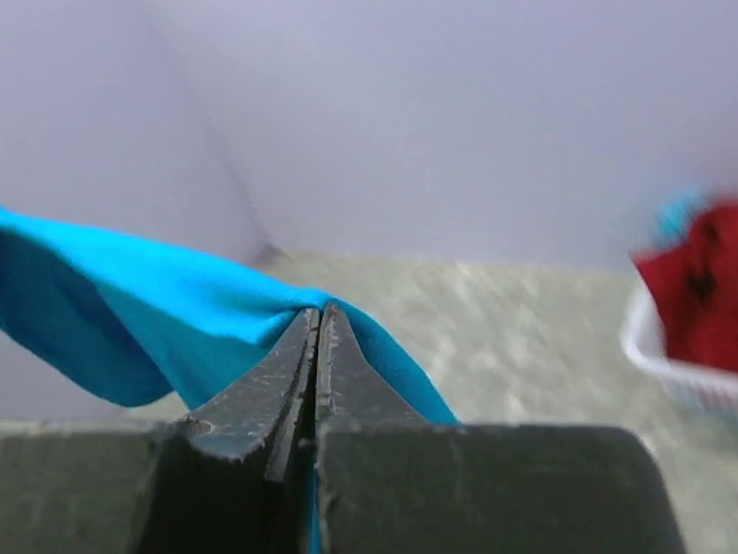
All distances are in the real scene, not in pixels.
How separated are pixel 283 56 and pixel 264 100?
0.345 ft

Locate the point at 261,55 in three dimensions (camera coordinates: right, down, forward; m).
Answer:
(-0.171, -0.351, 0.893)

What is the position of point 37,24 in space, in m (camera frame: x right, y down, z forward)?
(-0.491, -0.374, 0.811)

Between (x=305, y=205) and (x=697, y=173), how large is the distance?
2.120 ft

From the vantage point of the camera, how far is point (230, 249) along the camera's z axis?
115.6 cm

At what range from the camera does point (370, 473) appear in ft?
0.106

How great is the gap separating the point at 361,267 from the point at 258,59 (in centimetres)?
39.3

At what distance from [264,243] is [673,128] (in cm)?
81.1

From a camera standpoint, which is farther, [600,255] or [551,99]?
[600,255]

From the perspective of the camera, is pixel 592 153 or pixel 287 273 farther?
pixel 287 273

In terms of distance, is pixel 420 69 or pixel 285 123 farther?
pixel 285 123

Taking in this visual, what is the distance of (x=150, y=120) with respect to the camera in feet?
3.222

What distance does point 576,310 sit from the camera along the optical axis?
2.610 feet

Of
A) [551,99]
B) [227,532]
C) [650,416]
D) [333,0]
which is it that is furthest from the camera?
[333,0]

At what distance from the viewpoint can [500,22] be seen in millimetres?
677

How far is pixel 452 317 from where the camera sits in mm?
865

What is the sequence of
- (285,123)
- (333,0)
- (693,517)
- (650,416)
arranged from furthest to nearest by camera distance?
(285,123), (333,0), (650,416), (693,517)

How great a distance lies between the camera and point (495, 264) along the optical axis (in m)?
0.925

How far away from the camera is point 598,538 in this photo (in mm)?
31

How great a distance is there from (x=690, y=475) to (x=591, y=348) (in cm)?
18.9

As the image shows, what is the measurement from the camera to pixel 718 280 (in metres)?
0.626

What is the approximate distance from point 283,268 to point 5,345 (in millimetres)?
489

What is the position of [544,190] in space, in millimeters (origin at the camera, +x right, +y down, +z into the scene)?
(241, -120, 804)
